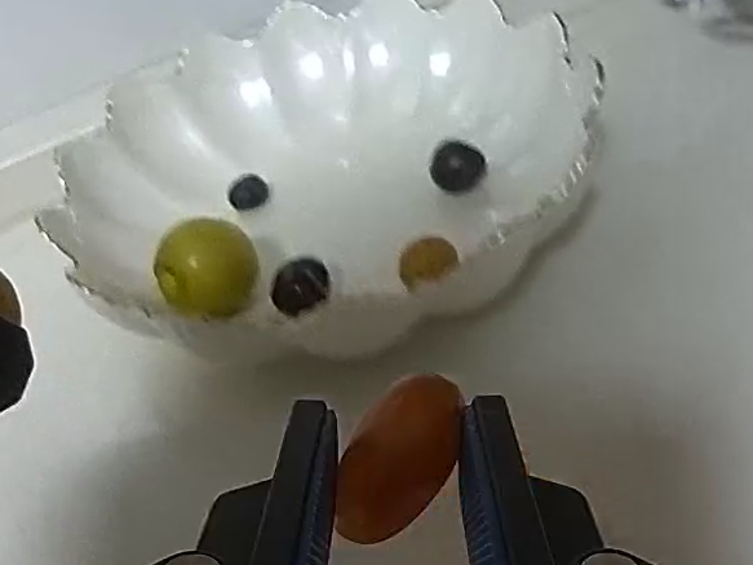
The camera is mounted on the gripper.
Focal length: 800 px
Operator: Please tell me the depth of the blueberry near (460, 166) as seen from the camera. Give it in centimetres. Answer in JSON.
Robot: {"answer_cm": 40}
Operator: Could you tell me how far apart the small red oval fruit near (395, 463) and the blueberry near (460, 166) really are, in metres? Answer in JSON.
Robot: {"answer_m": 0.29}
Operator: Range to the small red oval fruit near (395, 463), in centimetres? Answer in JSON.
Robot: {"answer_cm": 12}
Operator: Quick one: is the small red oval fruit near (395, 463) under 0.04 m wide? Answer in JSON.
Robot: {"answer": true}
